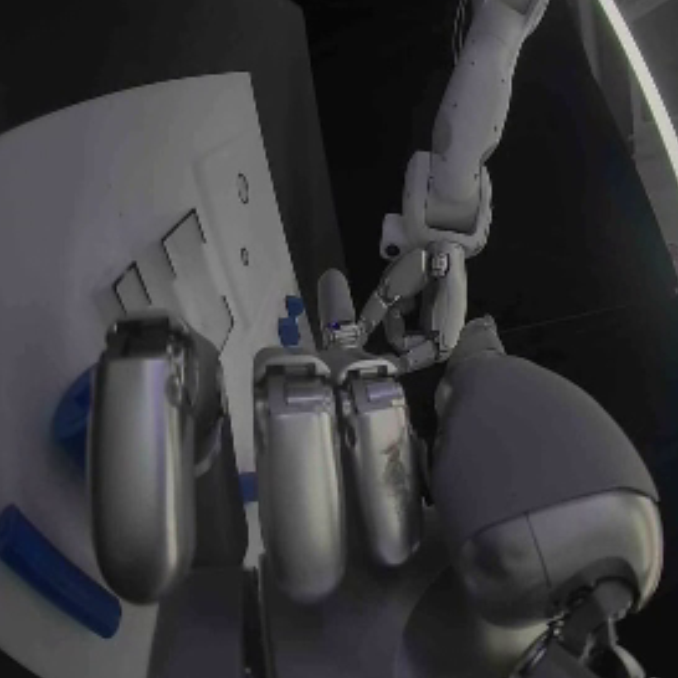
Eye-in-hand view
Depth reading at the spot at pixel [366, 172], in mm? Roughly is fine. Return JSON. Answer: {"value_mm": 957}
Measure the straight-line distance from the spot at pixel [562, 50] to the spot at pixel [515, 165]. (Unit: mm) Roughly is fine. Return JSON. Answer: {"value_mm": 489}
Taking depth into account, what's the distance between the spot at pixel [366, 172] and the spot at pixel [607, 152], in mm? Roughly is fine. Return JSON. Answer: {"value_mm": 857}
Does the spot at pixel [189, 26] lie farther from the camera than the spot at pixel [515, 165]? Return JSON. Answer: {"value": false}
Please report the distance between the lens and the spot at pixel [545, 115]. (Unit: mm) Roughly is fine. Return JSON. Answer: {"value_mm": 886}
